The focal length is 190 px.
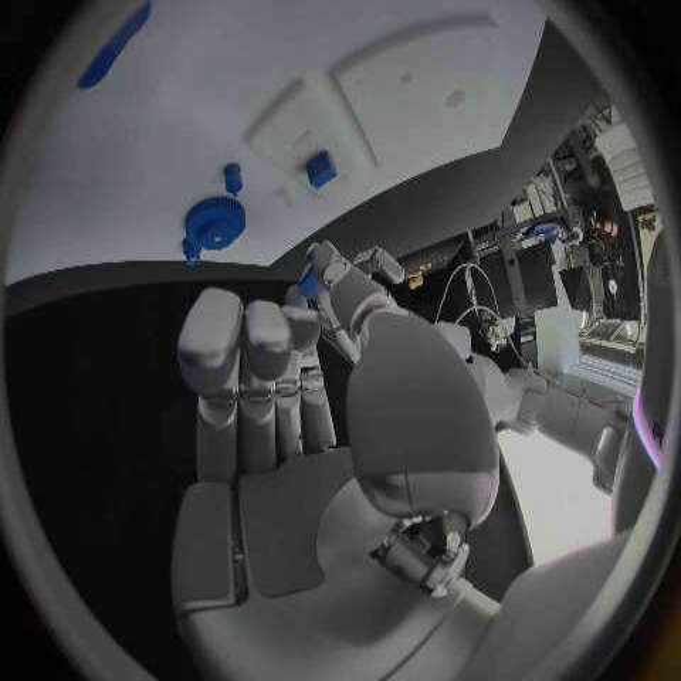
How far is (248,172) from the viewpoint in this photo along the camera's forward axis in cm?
12.5

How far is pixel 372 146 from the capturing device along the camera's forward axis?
5.43 inches

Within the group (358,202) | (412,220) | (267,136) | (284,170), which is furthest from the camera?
(412,220)

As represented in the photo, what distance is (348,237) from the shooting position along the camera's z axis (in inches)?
13.70

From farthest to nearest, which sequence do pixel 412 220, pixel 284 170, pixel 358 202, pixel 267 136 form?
1. pixel 412 220
2. pixel 358 202
3. pixel 284 170
4. pixel 267 136

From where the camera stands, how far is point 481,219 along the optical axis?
15.21 inches

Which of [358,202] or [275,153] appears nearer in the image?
[275,153]

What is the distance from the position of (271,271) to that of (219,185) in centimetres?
26.3

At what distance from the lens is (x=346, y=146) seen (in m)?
0.13

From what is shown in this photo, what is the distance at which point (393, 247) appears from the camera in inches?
19.02

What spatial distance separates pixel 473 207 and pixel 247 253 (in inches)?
18.02

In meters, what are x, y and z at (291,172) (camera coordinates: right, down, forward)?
(-0.039, -0.120, 0.144)

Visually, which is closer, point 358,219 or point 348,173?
point 348,173

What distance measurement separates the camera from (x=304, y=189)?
0.565ft

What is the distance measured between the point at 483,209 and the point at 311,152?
43.1 centimetres

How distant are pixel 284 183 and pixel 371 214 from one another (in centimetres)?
17.1

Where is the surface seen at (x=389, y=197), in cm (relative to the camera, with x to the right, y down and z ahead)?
(7.9, -16.5, 24.1)

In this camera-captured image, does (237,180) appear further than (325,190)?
No

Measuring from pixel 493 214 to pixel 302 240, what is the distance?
0.50 m

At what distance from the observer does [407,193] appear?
237 millimetres

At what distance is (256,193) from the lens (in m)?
0.15

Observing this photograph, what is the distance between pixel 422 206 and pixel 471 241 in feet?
2.76

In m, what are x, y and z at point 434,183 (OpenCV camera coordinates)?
(0.145, -0.182, 0.220)
